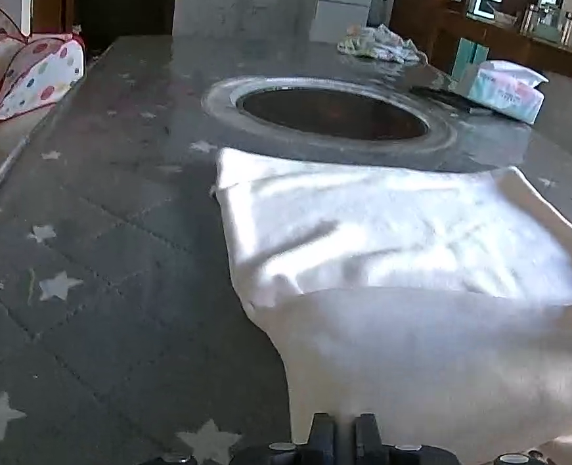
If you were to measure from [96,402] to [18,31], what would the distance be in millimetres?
3794

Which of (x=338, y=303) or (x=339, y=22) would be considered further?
(x=339, y=22)

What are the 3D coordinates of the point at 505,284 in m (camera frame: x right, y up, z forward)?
(0.138, -0.031, 0.286)

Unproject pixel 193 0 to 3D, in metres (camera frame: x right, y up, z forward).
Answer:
(-0.894, 2.158, 4.110)

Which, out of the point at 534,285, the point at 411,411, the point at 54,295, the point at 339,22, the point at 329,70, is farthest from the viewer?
the point at 339,22

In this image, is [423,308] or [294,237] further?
[294,237]

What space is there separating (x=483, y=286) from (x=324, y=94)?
1.514 feet

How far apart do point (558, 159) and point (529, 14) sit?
6.374 feet

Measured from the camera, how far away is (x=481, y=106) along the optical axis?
0.721 meters

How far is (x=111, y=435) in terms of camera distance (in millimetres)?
174

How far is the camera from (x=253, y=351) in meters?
0.224

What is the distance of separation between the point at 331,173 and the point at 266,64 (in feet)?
1.630

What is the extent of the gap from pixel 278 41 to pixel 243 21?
3.547 metres

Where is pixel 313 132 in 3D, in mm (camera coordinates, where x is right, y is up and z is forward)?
(28, 107, 513)

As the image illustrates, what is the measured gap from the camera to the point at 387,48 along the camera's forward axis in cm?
102.1

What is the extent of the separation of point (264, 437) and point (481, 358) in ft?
0.329

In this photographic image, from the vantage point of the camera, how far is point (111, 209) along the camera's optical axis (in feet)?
1.081

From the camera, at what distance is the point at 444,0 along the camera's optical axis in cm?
387.2

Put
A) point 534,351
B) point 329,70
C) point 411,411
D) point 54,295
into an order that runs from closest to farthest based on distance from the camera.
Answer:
point 411,411, point 534,351, point 54,295, point 329,70

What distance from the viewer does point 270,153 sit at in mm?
442

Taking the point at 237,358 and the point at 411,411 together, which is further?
the point at 237,358

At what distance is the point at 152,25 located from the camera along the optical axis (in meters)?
4.168

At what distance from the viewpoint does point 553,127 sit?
247.1 cm
